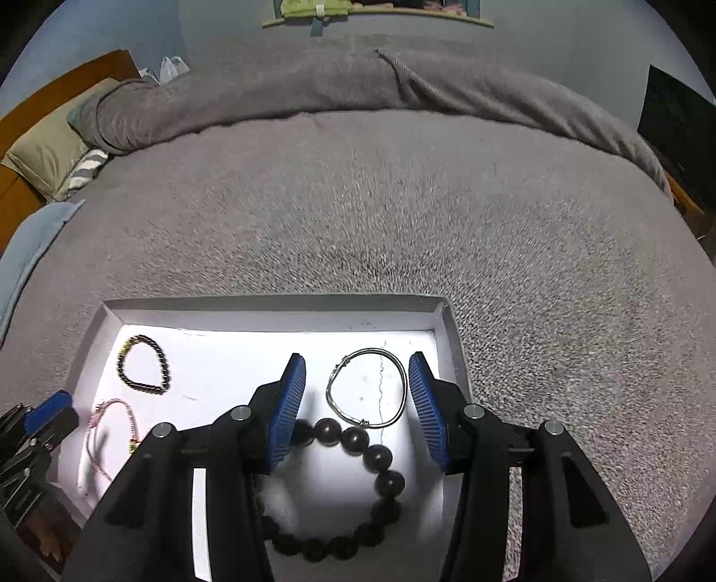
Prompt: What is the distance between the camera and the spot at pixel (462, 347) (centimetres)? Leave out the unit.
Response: 12.2

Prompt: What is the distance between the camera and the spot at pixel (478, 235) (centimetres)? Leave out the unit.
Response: 21.8

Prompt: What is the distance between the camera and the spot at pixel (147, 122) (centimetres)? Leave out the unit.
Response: 49.7

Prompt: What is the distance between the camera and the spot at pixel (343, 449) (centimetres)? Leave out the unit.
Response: 12.9

